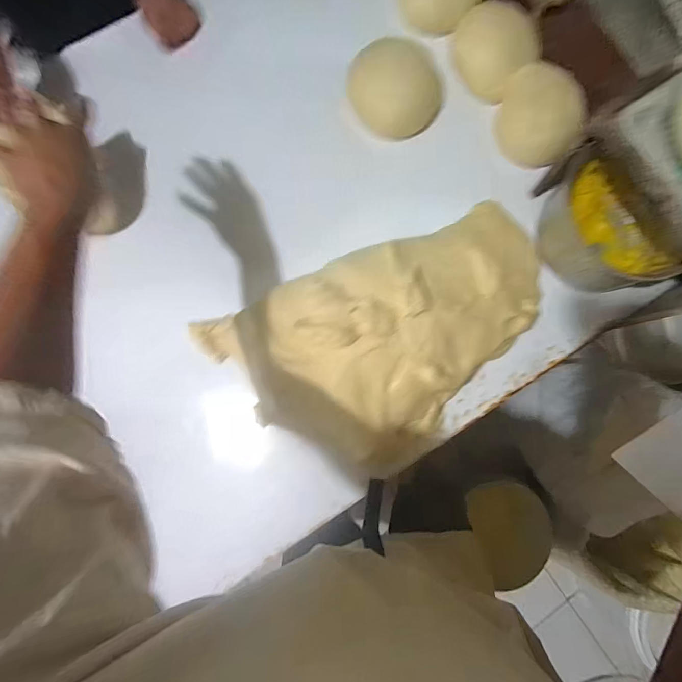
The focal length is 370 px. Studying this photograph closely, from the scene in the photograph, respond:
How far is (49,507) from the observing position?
22.7 centimetres

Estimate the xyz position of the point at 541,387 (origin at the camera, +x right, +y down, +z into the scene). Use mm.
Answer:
(580, 136, 996)

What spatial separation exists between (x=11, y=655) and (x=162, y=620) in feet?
0.228

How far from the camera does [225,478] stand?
662 millimetres

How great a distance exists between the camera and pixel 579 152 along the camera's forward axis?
53.9 cm

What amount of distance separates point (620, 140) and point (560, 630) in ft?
5.314

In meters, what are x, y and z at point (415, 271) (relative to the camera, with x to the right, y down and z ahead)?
(0.124, -0.109, 0.588)

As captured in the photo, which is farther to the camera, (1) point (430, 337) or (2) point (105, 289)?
(2) point (105, 289)

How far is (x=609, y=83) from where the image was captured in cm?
74.4

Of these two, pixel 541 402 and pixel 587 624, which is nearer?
pixel 541 402

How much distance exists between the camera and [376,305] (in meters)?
0.563

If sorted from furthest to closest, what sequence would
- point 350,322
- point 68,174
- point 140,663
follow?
point 350,322, point 68,174, point 140,663

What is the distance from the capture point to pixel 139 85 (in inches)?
29.30

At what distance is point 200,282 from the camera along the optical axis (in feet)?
2.855

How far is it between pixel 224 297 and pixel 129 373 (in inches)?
10.99

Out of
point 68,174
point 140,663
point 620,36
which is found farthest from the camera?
point 620,36

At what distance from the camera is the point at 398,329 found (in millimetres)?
561

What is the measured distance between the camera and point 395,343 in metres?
0.563

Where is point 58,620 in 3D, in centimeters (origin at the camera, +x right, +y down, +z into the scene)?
(-12.6, 12.8, 18.0)

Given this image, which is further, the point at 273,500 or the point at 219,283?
the point at 219,283

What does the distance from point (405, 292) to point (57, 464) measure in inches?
17.74

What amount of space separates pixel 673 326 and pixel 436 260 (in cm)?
69.7

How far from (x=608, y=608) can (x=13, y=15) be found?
7.178 feet
